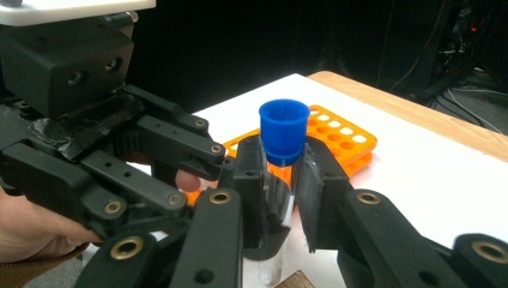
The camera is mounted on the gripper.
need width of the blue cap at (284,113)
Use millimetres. 13 millimetres
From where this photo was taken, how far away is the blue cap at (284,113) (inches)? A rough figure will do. 3 inches
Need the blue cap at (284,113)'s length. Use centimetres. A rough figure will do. 2 centimetres
